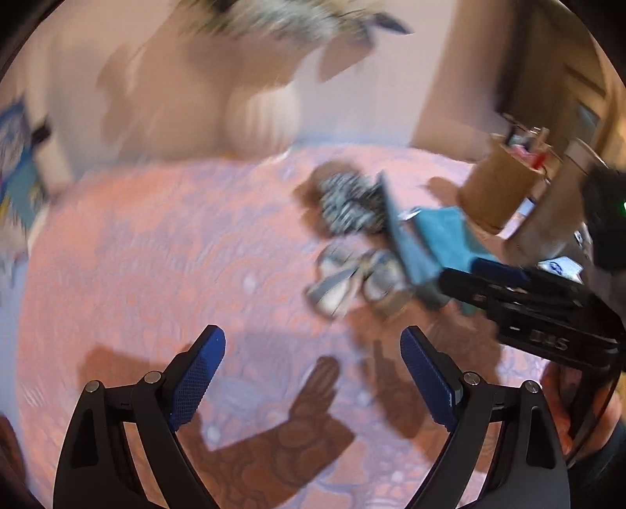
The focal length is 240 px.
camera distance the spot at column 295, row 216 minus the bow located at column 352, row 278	4.8 cm
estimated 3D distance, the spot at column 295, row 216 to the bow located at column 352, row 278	8.7 cm
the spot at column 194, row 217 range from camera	21.0 cm
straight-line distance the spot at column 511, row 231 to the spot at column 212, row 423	45.5 cm
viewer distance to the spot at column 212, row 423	11.3 cm
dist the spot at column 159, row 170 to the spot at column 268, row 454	31.6 cm
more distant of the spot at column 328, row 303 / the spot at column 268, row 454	the spot at column 328, row 303
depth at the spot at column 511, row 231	29.1 cm
